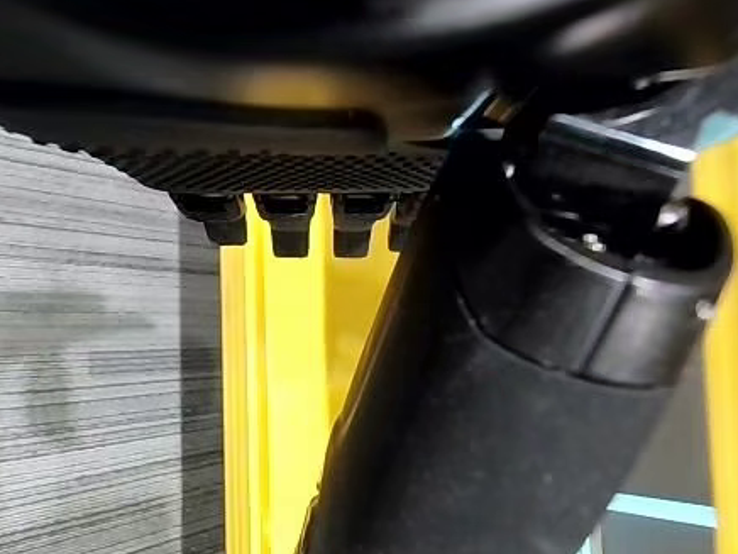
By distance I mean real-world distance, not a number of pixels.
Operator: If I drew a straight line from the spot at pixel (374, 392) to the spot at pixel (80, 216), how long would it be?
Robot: About 60.1 centimeters
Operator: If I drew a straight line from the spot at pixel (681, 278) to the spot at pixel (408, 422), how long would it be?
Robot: About 3.9 centimeters
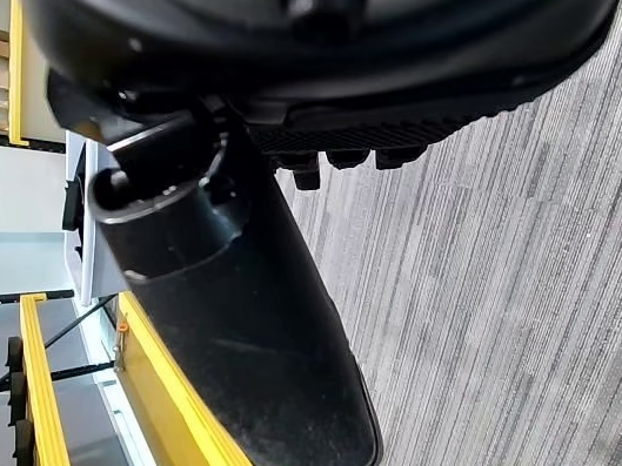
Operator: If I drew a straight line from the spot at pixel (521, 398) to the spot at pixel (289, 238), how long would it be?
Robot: About 68.3 centimeters
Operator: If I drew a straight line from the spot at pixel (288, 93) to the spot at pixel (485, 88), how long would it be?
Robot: About 3.6 centimeters
